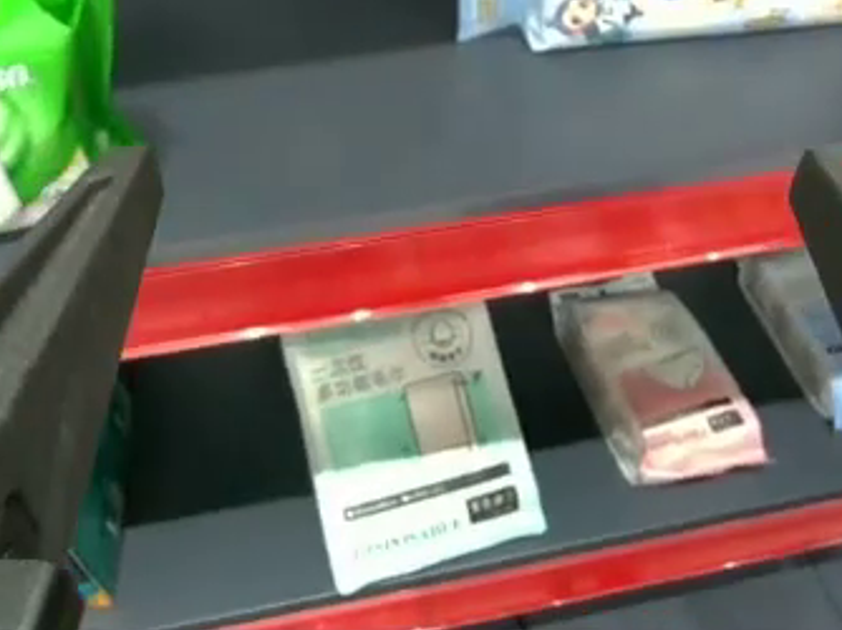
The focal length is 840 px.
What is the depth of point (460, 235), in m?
0.335
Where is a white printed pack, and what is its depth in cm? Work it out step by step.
Location: (407, 412)
Edges: (311, 466), (515, 421)
Span in pixels = √((515 − 311)² + (466 − 421)²) = 209 px
Actual span ≈ 16.1 cm
Depth = focal length × actual span ÷ span in pixels = 840 × 16.1 ÷ 209 = 64.7 cm
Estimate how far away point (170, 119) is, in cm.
41.3
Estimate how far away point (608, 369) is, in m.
0.727
